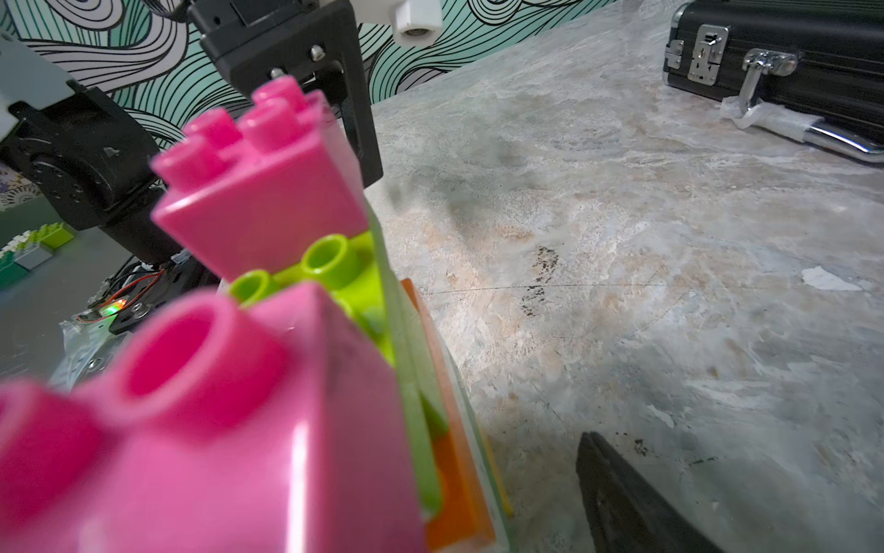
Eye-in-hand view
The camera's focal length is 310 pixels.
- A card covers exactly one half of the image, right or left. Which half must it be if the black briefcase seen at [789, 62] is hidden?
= right
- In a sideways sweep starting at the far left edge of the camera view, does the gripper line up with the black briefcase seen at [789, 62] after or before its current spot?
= after
